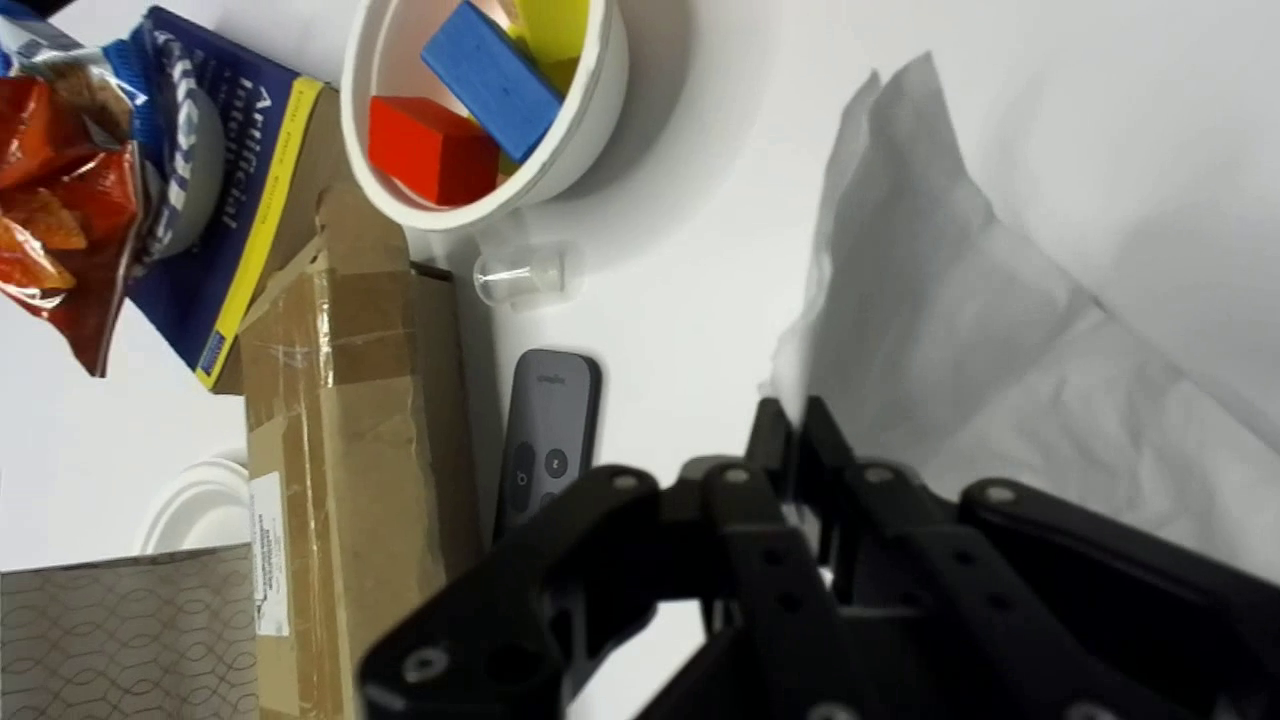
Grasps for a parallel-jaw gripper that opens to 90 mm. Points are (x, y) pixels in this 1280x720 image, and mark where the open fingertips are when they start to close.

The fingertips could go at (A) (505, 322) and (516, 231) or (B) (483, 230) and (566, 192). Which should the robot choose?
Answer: A

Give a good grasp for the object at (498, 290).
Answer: [[516, 200], [544, 346]]

